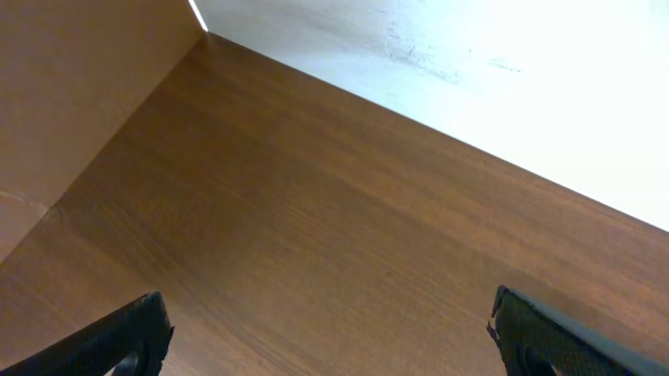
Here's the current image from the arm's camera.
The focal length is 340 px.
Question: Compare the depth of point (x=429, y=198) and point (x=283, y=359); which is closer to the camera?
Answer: Point (x=283, y=359).

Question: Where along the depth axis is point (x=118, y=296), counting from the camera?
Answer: 48.9 centimeters.

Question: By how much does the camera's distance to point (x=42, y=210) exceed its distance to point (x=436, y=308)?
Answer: 8.7 centimeters.

